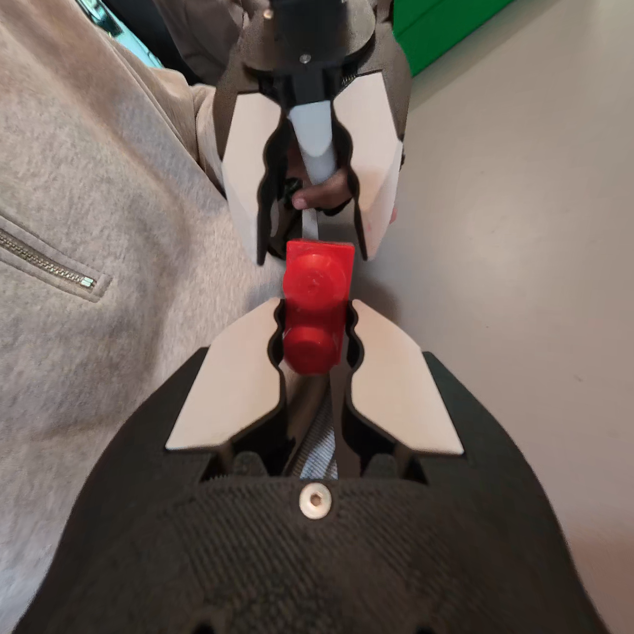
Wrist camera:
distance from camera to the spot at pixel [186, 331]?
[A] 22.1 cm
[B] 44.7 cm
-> A
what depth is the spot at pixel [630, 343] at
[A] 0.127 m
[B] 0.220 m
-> A
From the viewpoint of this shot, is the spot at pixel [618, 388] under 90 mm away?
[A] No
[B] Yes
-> A
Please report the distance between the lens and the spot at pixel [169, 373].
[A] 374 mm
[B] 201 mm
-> B
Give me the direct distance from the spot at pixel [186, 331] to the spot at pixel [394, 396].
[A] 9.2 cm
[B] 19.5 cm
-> B
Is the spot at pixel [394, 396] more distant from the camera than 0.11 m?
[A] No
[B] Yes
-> A
